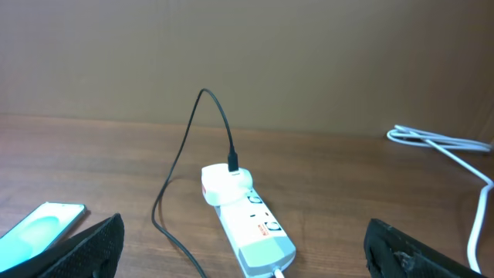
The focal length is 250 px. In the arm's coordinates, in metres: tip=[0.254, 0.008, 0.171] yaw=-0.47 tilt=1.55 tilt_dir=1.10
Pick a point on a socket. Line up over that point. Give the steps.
Socket: at (251, 220)
Where the gripper would land: below the picture
Gap right in the picture ≈ 0.014 m
Gap up in the picture ≈ 0.173 m
Picture right, in the arm's axes = (cos(yaw), sin(yaw)) = (cos(-0.47), sin(-0.47)) = (0.892, -0.453)
Picture up, in the arm's axes = (-sin(yaw), cos(yaw)) = (0.453, 0.892)
Move = gap right × picture right + gap up × picture up = 0.014 × (0.892, -0.453) + 0.173 × (0.453, 0.892) = (0.091, 0.148) m
Goal = tip + move = (0.254, 0.008) + (0.091, 0.148) = (0.345, 0.156) m
Distance to move = √(0.091² + 0.148²) = 0.174 m
Lined up before moving (within 0.02 m)? 0.174 ≥ 0.02, so no
